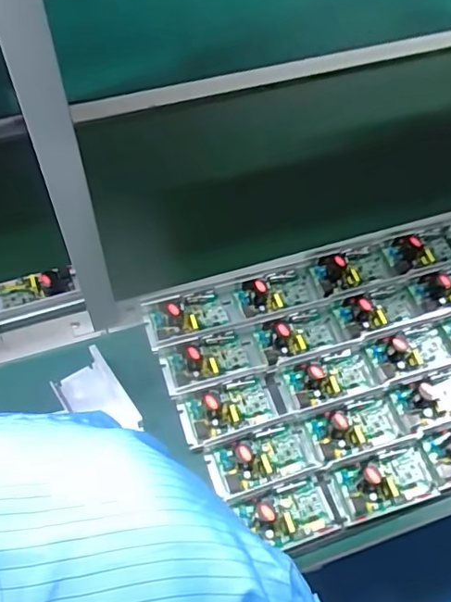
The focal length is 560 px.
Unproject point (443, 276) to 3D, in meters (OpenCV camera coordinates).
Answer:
(0.327, -0.036, 0.843)

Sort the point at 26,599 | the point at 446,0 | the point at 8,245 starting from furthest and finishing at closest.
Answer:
1. the point at 446,0
2. the point at 8,245
3. the point at 26,599

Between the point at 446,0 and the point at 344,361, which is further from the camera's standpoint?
the point at 446,0

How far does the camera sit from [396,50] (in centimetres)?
123.0

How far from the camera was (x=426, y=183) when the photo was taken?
1101 mm

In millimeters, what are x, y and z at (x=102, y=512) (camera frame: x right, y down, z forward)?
(-43, 75, 192)

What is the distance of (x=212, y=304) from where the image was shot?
2.748 feet

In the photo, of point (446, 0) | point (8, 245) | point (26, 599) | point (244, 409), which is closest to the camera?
point (26, 599)

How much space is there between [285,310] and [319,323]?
0.201 feet

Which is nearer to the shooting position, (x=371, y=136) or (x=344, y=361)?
(x=344, y=361)

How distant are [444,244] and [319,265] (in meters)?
0.22

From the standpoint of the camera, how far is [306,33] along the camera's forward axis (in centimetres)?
130.9

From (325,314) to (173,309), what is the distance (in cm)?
23.1

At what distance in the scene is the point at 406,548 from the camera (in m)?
1.39

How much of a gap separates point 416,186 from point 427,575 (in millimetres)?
939

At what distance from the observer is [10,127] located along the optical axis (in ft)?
3.37

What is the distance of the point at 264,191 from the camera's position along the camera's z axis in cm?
106.8

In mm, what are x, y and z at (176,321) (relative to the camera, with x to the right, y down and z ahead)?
(-72, 31, 809)

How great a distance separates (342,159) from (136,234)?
420 millimetres

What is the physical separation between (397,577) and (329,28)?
135.0cm

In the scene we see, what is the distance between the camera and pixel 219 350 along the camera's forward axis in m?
0.80

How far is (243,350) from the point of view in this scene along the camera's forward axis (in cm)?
80.8

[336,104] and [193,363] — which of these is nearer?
[193,363]
